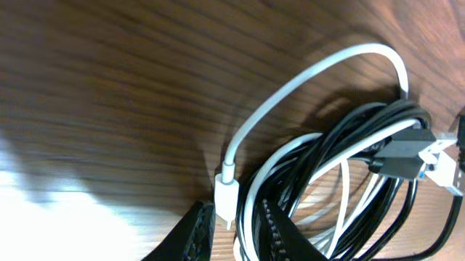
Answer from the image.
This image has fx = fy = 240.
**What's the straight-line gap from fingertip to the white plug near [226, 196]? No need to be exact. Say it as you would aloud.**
one centimetre

